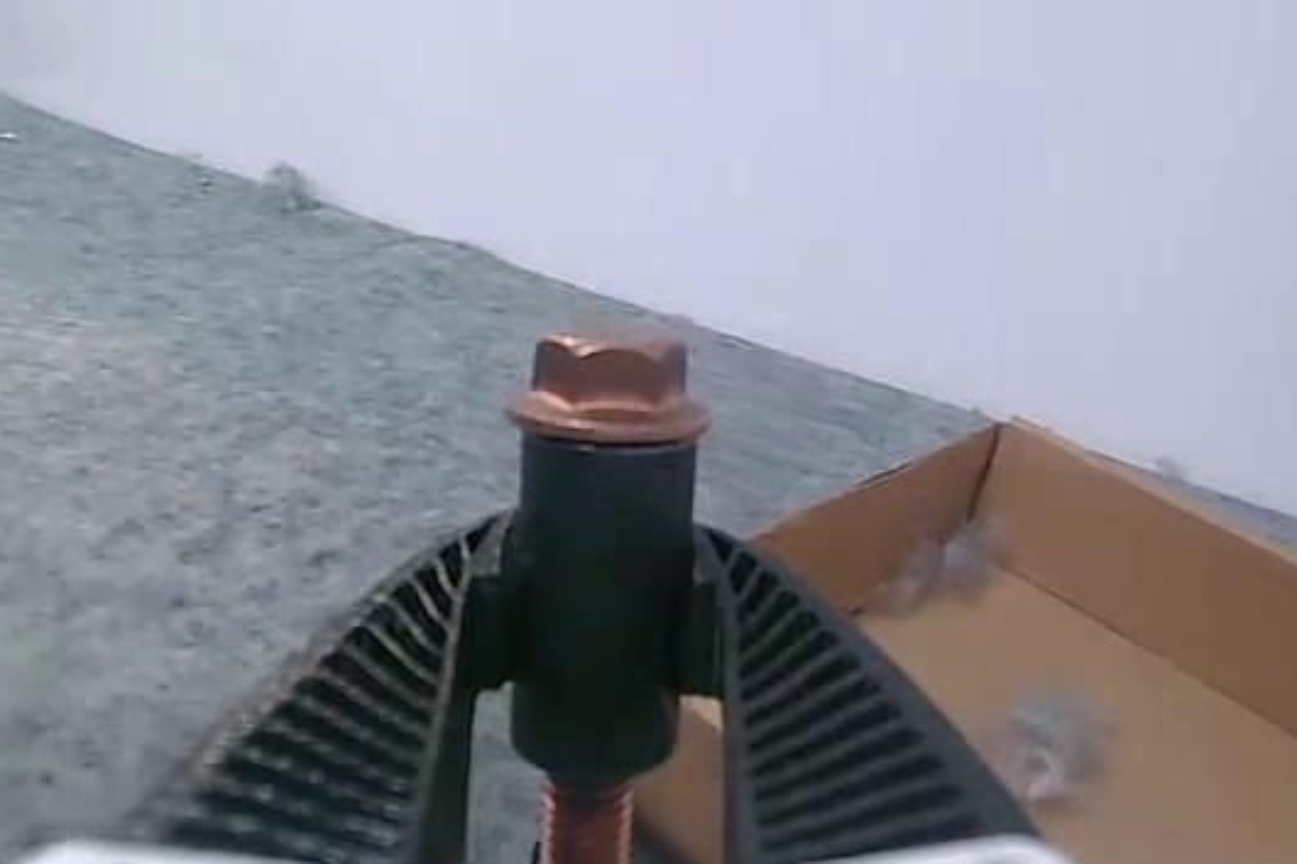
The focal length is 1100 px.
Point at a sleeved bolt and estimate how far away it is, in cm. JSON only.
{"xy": [608, 385], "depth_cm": 11.5}
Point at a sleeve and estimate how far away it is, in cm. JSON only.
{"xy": [598, 569], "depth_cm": 11.6}
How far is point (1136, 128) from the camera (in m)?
0.44
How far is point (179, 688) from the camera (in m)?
0.26
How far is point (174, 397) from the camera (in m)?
0.41
